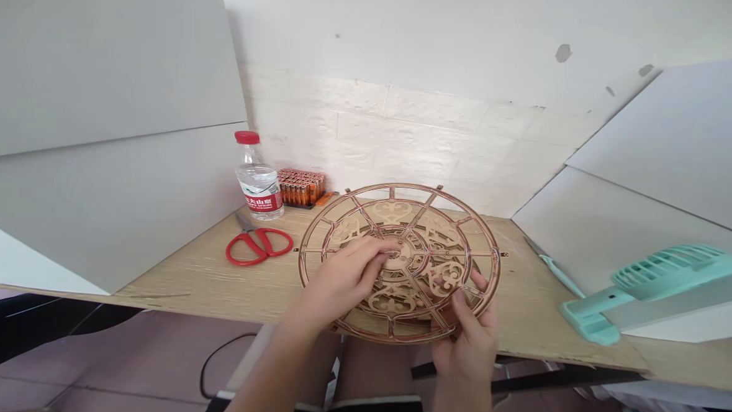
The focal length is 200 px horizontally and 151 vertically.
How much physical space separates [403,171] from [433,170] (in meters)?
0.074

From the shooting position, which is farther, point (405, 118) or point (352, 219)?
point (405, 118)

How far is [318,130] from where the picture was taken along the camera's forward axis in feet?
1.480

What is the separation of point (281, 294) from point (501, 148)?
1.841 ft

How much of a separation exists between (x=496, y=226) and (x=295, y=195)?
52.7cm

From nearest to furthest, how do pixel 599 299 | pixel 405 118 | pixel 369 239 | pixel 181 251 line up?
pixel 369 239
pixel 599 299
pixel 181 251
pixel 405 118

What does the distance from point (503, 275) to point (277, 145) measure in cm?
61.8

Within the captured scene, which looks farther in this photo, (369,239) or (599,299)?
(599,299)

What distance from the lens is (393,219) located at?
0.277m

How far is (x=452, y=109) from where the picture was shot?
38.3 cm

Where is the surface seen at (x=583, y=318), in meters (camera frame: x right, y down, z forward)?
(0.327, 0.223, 0.276)

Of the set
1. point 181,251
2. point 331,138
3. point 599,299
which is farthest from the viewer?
point 331,138

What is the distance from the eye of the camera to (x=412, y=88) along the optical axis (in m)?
0.366

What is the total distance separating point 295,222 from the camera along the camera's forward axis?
0.438 meters

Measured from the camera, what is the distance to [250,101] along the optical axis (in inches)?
16.82

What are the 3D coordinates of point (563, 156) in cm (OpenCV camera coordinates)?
(45.3, -14.9, 41.4)

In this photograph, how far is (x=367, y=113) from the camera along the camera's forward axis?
16.08 inches

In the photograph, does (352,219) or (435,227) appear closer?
(435,227)

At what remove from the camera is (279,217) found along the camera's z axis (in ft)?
1.474

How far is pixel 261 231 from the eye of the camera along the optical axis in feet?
1.313

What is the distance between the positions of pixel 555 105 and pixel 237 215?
0.714 meters

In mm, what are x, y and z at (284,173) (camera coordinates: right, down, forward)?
(-203, -108, 506)

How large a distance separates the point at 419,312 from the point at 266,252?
26.9cm
